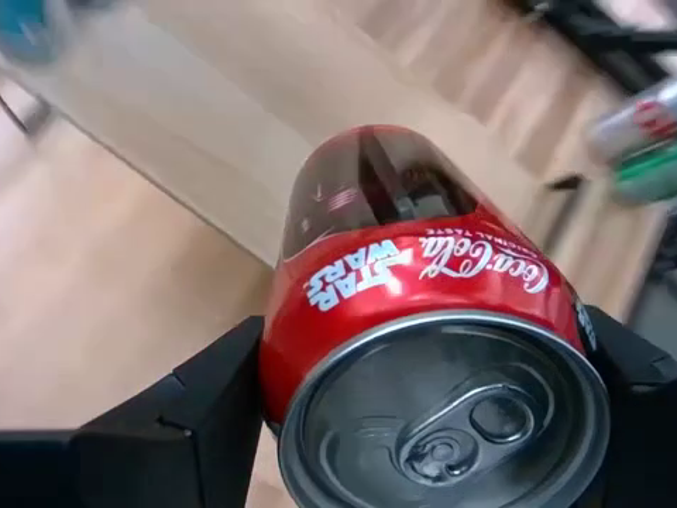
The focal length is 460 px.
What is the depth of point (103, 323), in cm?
40.2
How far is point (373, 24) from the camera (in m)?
0.54
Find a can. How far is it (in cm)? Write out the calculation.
Location: (436, 395)
Opposite edges: (267, 316), (586, 316)
Size in pixels = 586 − 267 = 319 px
True size ≈ 5.7 cm
Distance from the camera = focal length × true size ÷ size in pixels = 460 × 5.7 ÷ 319 = 8.2 cm
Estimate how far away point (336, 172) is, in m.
0.12
